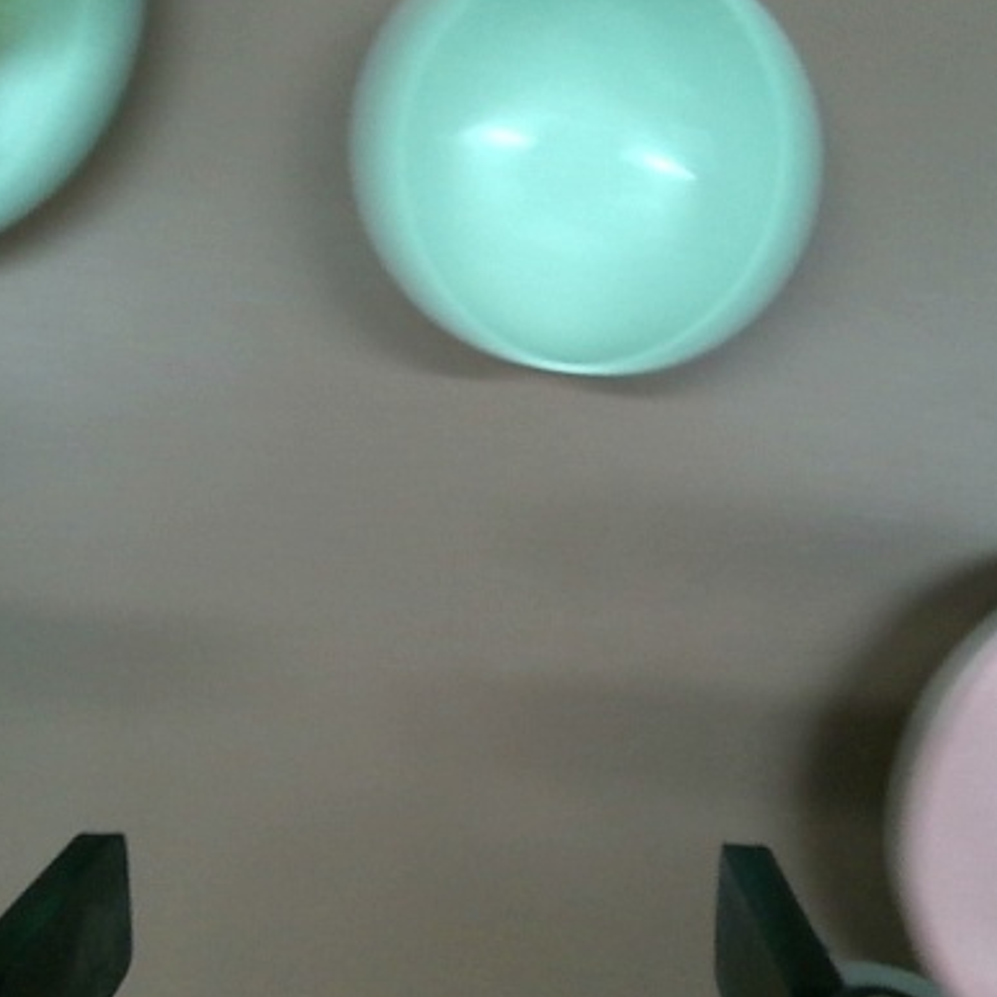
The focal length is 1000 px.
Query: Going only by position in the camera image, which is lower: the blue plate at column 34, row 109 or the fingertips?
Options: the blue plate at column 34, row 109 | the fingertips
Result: the fingertips
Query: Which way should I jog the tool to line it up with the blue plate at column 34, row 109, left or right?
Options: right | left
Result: left
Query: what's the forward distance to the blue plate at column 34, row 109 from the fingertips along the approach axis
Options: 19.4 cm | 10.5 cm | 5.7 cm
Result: 19.4 cm
